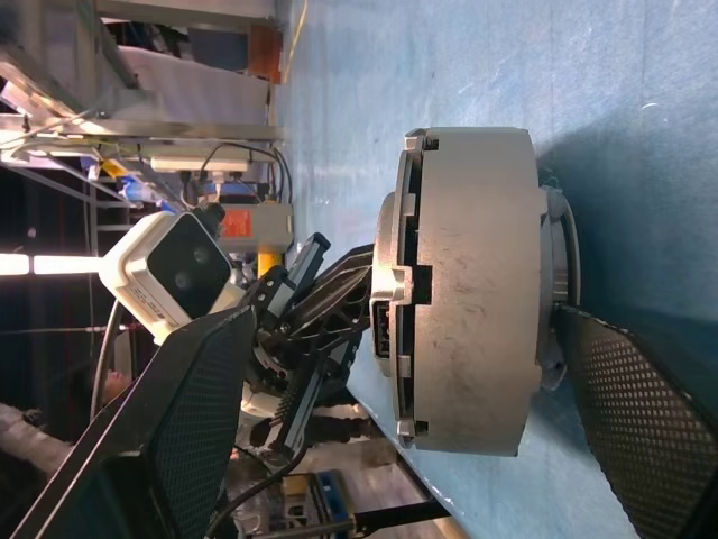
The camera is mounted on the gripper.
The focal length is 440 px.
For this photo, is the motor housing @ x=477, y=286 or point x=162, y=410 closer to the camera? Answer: point x=162, y=410
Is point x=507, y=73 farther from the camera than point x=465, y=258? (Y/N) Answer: Y
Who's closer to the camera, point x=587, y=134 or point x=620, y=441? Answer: point x=620, y=441
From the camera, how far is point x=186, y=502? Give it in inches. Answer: around 2.6 in
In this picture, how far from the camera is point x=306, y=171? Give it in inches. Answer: around 26.9 in
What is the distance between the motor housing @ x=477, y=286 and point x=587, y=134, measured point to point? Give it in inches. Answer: around 3.0 in
